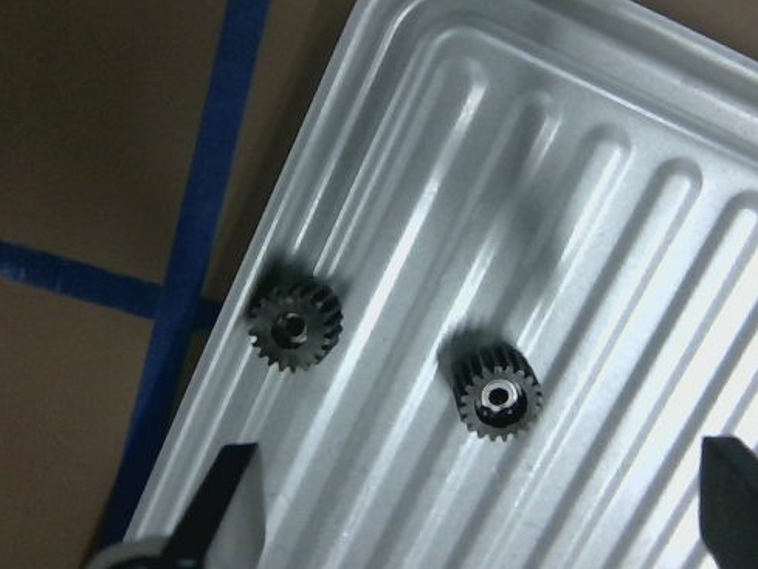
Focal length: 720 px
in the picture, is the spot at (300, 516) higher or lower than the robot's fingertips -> Lower.
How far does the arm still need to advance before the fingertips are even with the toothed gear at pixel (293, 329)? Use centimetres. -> Approximately 2.0 centimetres.
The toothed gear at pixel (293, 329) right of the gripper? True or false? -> False
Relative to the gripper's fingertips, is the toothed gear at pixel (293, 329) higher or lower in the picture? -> Higher.
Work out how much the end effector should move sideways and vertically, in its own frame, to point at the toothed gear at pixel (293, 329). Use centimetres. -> Left by 4.4 centimetres; up by 2.3 centimetres.
